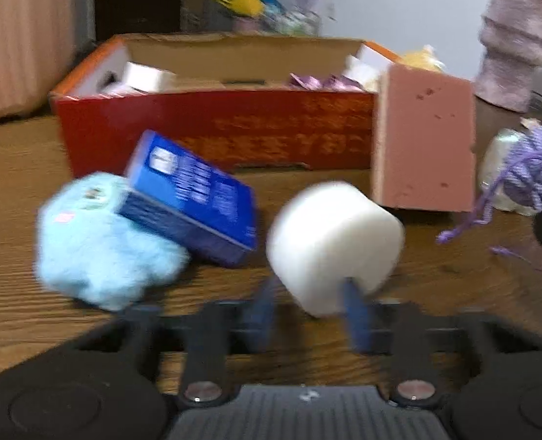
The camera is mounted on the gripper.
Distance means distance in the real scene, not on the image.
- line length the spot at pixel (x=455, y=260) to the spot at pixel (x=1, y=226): 320 millimetres
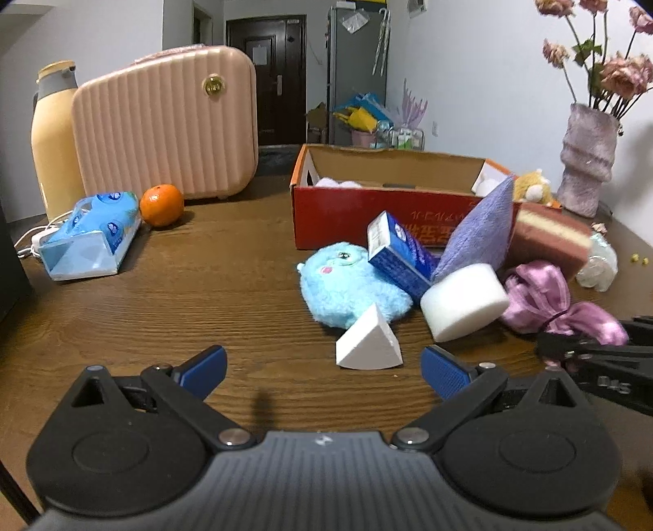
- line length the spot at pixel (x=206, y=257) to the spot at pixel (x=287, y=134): 4610 millimetres
